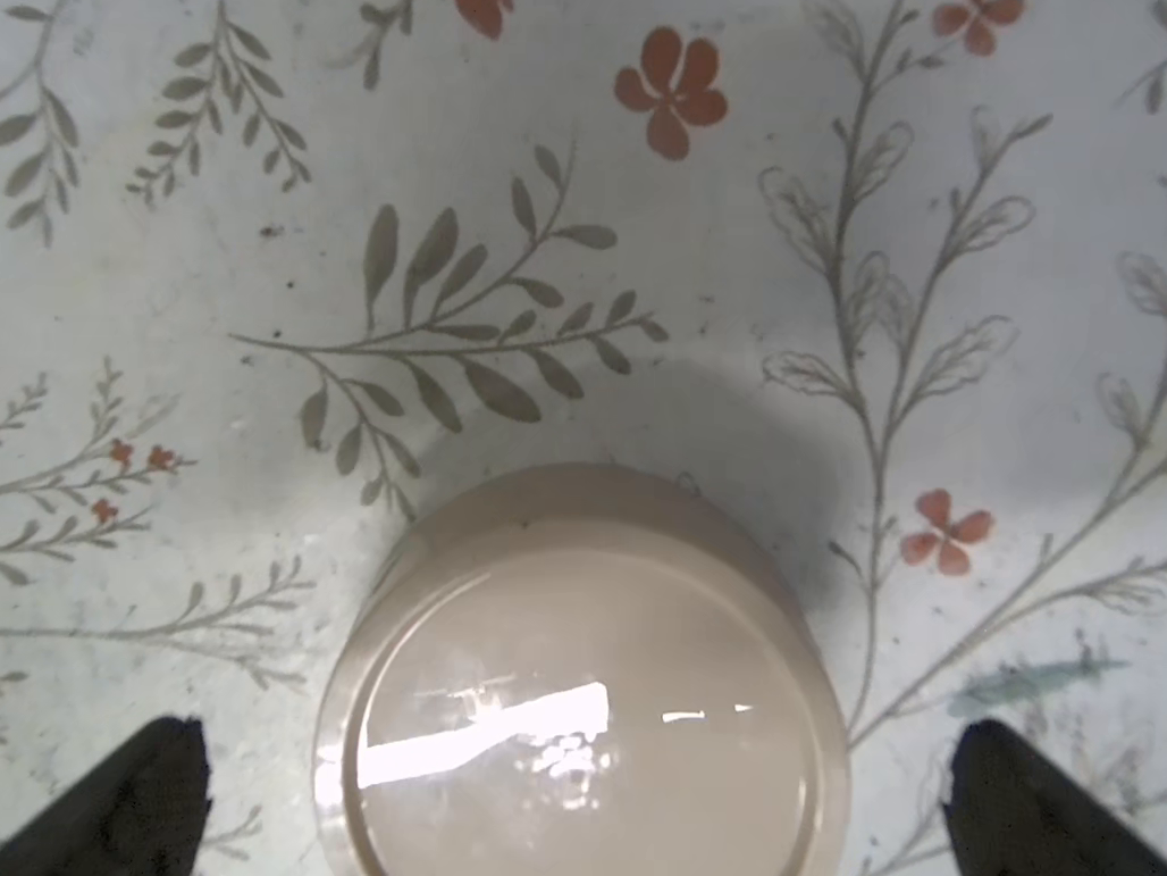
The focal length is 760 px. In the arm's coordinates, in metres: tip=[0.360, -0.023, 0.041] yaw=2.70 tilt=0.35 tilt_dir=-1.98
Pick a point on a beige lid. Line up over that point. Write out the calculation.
Beige lid: at (578, 808)
Going straight down, the gripper lands at: (590, 696)
Gap right in the image ≈ -0.002 m
Gap up in the image ≈ -0.017 m
Image right, in the arm's axes = (cos(yaw), sin(yaw)) = (cos(2.70), sin(2.70)) = (-0.904, 0.427)
Image up, in the arm's axes = (-sin(yaw), cos(yaw)) = (-0.427, -0.904)
Move = gap right · image right + gap up · image up = -0.002 · (-0.904, 0.427) + (-0.017) · (-0.427, -0.904) = (0.009, 0.015) m
New position = tip + move = (0.360, -0.023) + (0.009, 0.015) = (0.369, -0.008) m
Length of the move = √(0.009² + 0.015²) = 0.017 m
Lined up already (within 0.02 m)? 0.017 < 0.02, so yes
